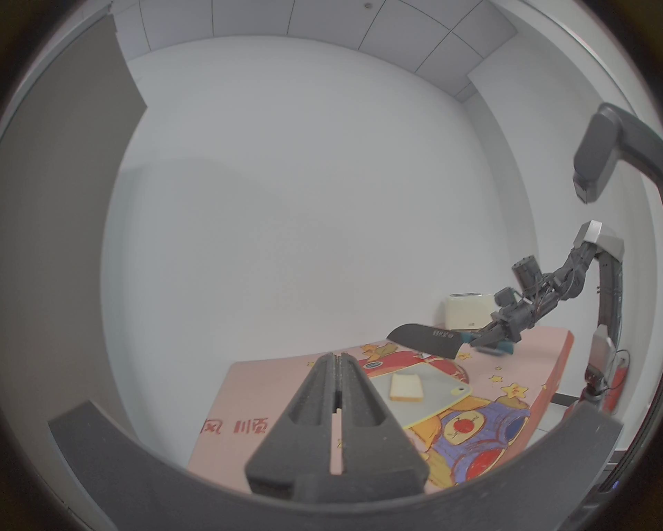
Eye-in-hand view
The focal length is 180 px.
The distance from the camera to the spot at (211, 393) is 16.4 in.
